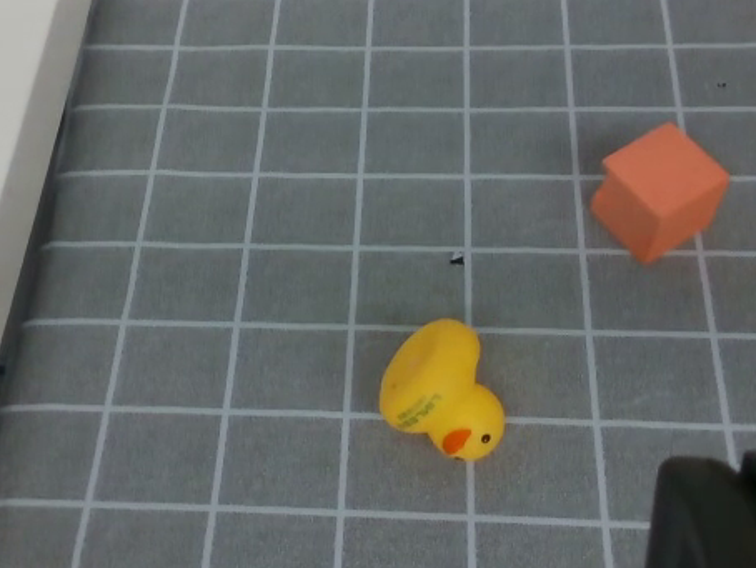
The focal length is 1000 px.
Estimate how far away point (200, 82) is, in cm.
51.5
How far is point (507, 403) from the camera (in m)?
0.41
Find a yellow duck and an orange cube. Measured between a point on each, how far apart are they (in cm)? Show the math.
Yellow duck: pixel (443, 392), depth ≈ 36.7 cm
Orange cube: pixel (661, 189), depth ≈ 41.2 cm
Difference in the image plane ≈ 12.2 cm
Depth difference = 41.2 - 36.7 = 4.5 cm
Straight-line distance = sqrt(difference in the image plane^2 + depth difference^2) = sqrt(12.2^2 + 4.5^2) = 13.0 cm
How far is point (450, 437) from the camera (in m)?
0.37
